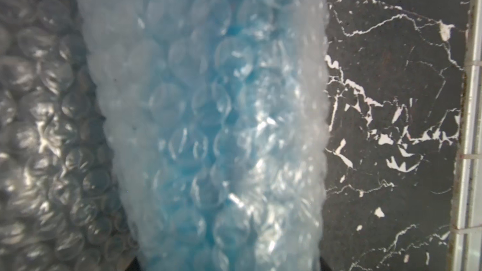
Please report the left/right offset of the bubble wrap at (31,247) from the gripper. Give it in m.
left 0.077 metres
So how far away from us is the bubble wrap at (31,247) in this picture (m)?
0.085 metres
